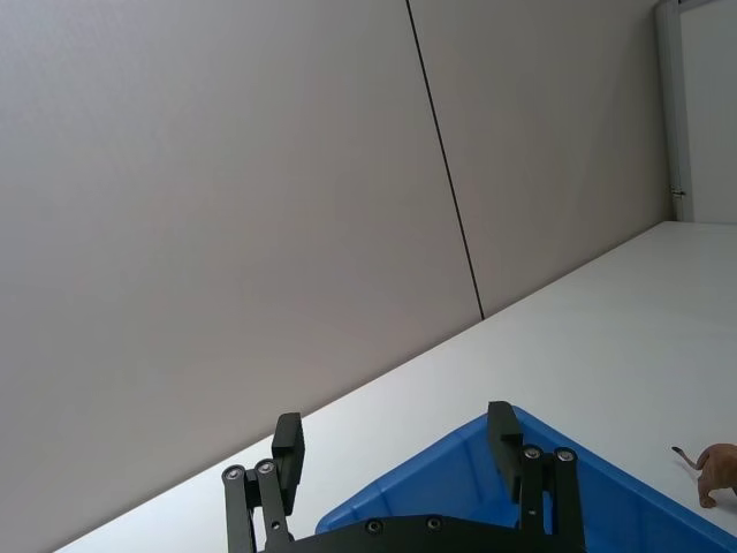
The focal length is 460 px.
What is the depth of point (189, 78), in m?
0.440
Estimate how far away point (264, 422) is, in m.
0.519
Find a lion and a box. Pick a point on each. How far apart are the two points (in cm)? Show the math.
Lion: pixel (717, 469), depth ≈ 29.3 cm
Box: pixel (600, 490), depth ≈ 28.2 cm
Difference in the image plane ≈ 8.3 cm
Depth difference = 29.3 − 28.2 = 1.1 cm
Total distance = √(difference in the image plane² + depth difference²) = √(8.3² + 1.1²) = 8.4 cm
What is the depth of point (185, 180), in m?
0.449
